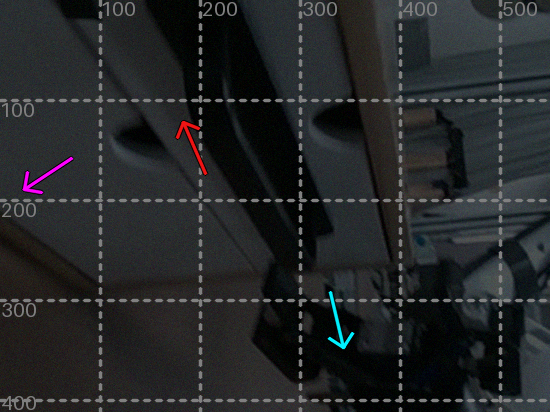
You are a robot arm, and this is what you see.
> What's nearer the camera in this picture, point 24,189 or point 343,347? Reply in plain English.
It looks like point 24,189 is nearer.
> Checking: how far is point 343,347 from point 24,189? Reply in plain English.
roughly 0.198m
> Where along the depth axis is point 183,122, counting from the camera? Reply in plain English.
0.296m from the camera.
